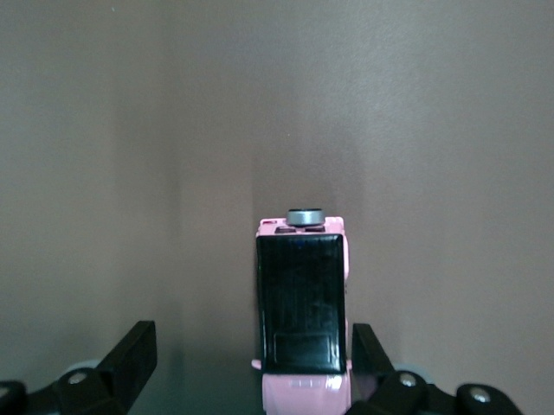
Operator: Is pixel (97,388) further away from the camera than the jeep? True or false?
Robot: false
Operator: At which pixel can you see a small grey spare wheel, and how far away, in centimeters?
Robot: (305,217), 17.3 cm
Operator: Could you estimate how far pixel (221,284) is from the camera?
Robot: 21.5 cm
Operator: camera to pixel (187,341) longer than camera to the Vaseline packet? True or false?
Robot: not in view
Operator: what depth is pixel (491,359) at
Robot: 20.4 cm
